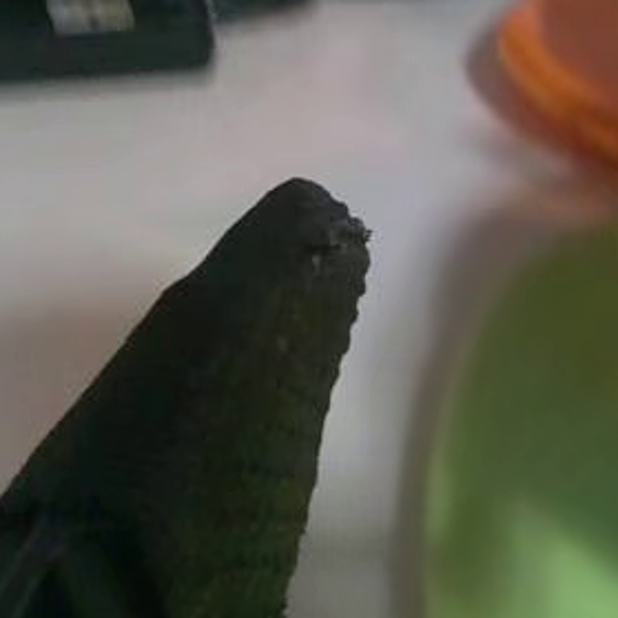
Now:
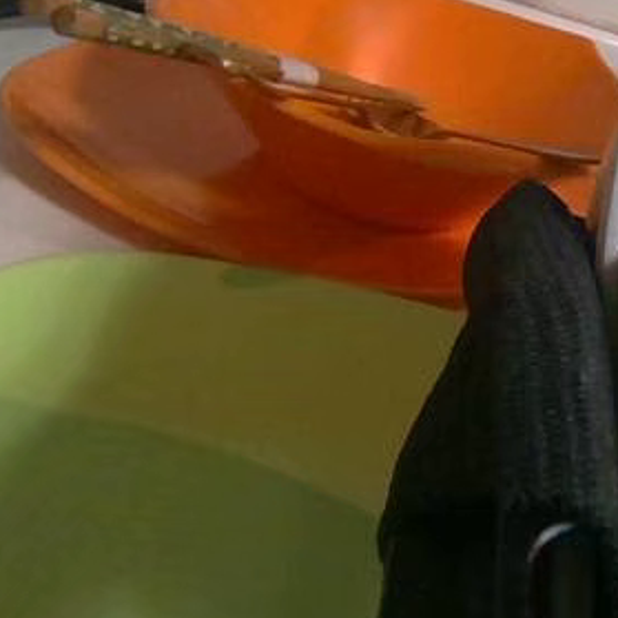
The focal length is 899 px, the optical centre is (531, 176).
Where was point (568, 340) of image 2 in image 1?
on the gripper
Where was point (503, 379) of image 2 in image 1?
on the gripper
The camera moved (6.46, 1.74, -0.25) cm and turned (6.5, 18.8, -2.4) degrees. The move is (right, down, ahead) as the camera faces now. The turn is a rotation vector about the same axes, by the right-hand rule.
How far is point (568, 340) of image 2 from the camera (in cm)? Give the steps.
Match in image 1: it moves with the camera, so can't triangulate
Depth ≈ 6.8 cm
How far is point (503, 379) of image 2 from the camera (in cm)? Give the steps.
Match in image 1: it moves with the camera, so can't triangulate
Depth ≈ 6.4 cm
